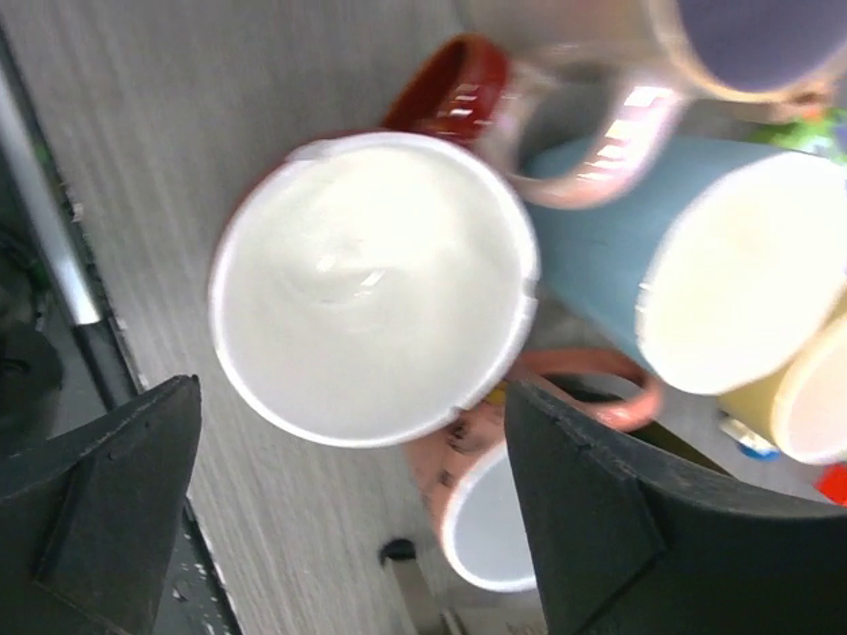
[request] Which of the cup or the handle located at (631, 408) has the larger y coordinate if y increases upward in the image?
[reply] the cup
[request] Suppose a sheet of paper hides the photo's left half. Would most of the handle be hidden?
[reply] no
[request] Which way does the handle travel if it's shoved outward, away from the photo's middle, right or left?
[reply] right
